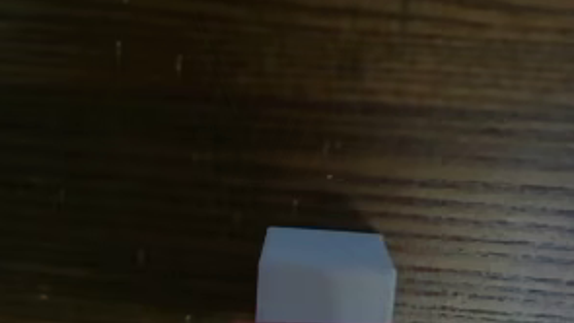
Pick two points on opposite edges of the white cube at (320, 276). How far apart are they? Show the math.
True size: about 2.6 cm
Opposite edges: (257, 273), (395, 280)
Size in pixels = sqrt((395 - 257)^2 + (280 - 273)^2) = 138 px
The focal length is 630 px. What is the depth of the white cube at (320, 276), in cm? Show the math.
Depth = focal length * true size / size in pixels = 630 * 2.6 / 138 = 11.9 cm
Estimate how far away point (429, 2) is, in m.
0.131
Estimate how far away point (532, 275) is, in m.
0.144
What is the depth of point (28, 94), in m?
0.135
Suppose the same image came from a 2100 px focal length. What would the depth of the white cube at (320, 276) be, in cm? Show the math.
Depth = focal length * true size / size in pixels = 2100 * 2.6 / 138 = 39.6 cm
